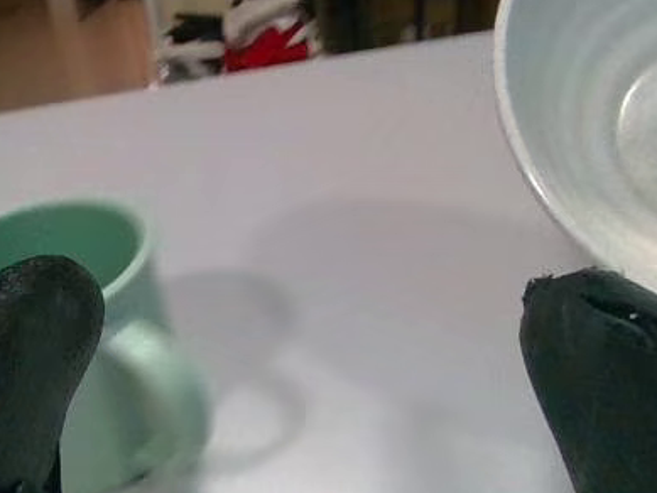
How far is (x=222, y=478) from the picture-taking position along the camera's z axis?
0.817 ft

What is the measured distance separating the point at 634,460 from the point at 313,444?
192 mm

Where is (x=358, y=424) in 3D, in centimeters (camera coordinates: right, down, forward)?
(1.1, 6.9, 26.6)

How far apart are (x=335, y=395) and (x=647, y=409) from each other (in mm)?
210

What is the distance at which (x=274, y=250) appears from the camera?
1.199ft

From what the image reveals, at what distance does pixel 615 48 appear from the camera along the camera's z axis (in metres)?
0.222

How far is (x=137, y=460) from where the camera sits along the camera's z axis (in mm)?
235

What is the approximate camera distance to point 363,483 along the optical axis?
24.5 centimetres

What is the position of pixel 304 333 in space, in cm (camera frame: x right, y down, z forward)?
(-1.1, 4.0, 31.1)

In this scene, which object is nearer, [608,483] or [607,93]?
[608,483]

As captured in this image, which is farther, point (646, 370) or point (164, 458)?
point (164, 458)

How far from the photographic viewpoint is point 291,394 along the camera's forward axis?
28.1cm

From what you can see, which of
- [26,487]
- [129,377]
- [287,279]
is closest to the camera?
[26,487]

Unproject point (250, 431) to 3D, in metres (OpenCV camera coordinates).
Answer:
(-0.030, 0.072, 0.266)

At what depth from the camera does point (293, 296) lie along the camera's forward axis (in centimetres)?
33.3

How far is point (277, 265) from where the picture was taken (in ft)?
1.166

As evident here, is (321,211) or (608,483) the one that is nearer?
(608,483)

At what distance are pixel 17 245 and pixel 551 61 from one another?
20.0cm

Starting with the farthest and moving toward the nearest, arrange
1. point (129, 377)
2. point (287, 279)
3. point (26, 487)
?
point (287, 279), point (129, 377), point (26, 487)

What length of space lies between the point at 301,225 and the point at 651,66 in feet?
0.660

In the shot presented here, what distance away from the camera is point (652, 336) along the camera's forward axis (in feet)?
0.253

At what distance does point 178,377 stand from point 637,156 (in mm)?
158
